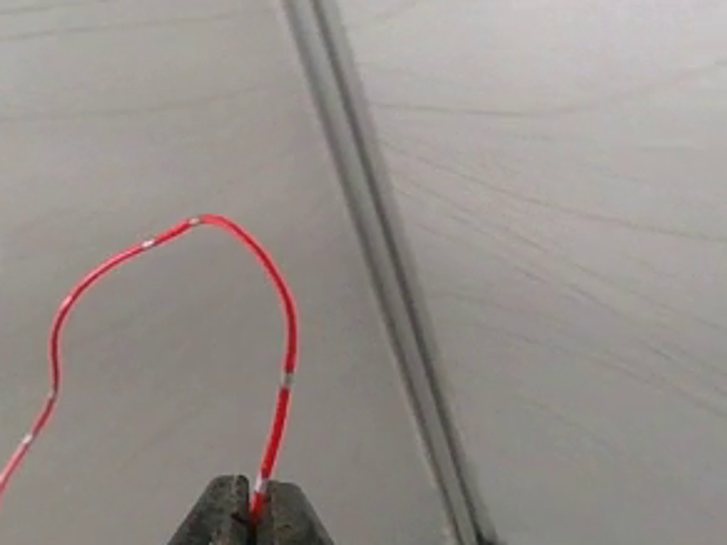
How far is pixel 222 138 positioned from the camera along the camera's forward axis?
0.774 metres

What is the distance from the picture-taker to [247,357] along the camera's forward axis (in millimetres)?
816

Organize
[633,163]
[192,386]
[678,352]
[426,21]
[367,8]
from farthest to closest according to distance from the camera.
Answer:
[192,386] > [367,8] > [426,21] > [678,352] > [633,163]

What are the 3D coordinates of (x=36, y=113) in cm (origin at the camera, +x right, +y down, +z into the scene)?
(-23.3, -11.3, 68.8)

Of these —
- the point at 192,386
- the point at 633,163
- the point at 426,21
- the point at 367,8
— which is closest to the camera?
the point at 633,163

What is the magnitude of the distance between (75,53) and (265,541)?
2.126 ft

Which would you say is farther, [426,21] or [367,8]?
[367,8]

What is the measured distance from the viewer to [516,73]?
638mm

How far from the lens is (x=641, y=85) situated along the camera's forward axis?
0.560m

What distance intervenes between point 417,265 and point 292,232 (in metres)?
0.111

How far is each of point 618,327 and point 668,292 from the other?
0.197 ft

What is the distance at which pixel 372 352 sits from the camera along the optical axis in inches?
35.08

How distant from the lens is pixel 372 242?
0.853 metres

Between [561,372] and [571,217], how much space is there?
0.142 metres

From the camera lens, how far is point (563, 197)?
2.141 ft

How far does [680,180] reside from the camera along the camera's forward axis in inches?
22.29

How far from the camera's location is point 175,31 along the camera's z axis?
2.422 feet

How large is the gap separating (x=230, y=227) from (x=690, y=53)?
1.246 feet

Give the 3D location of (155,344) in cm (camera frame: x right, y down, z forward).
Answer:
(-16.6, 5.8, 76.7)

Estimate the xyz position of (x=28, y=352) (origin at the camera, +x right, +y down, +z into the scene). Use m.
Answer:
(-0.250, 0.059, 0.708)

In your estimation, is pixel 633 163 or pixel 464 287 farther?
pixel 464 287

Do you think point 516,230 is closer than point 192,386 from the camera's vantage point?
Yes

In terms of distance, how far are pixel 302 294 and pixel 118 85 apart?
0.767 ft
